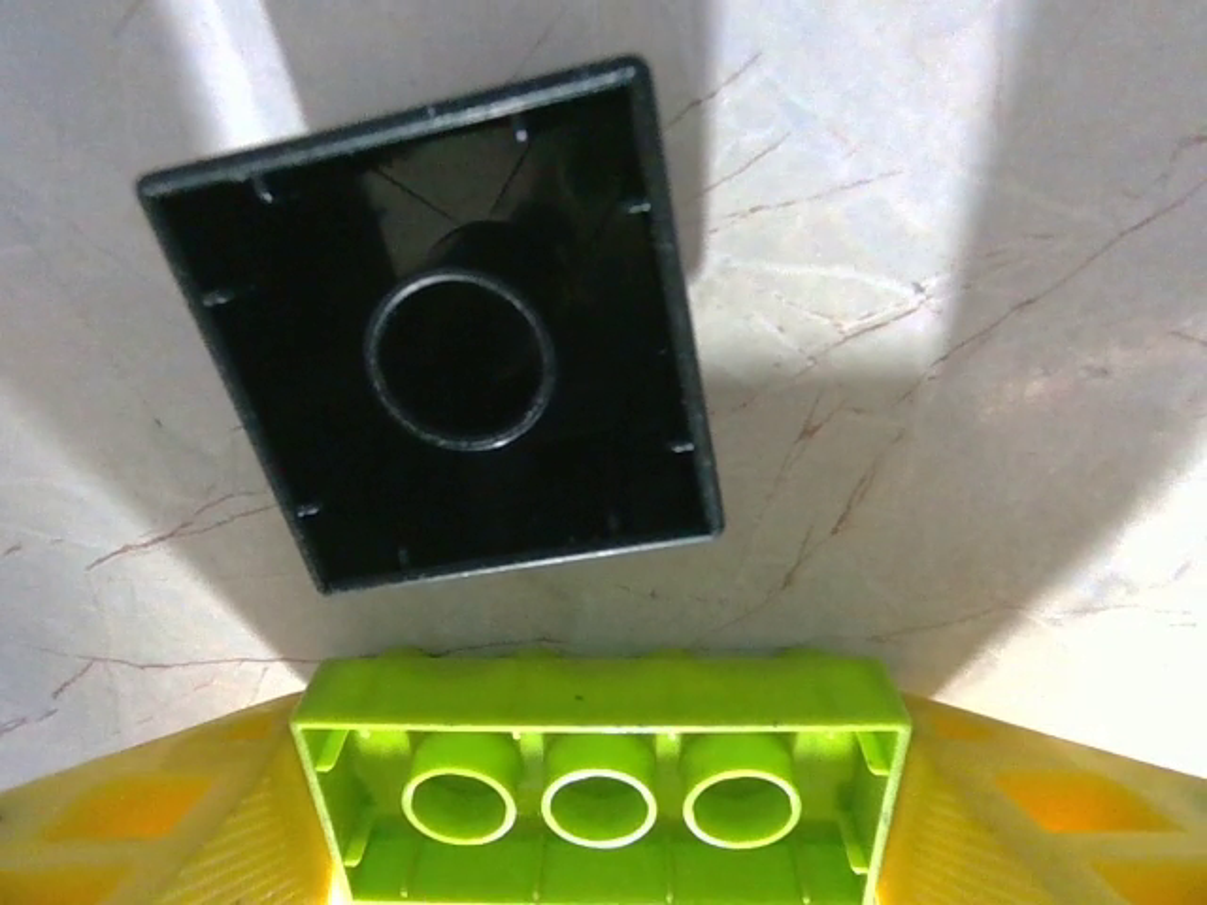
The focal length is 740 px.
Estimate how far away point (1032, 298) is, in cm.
6.8
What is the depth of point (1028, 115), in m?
0.061
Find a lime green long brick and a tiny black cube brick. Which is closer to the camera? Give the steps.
Lime green long brick: pixel (530, 777), depth ≈ 8.8 cm
Tiny black cube brick: pixel (438, 296), depth ≈ 4.8 cm
Depths: 4.8 < 8.8
Closer: tiny black cube brick
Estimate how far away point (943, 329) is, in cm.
7.0
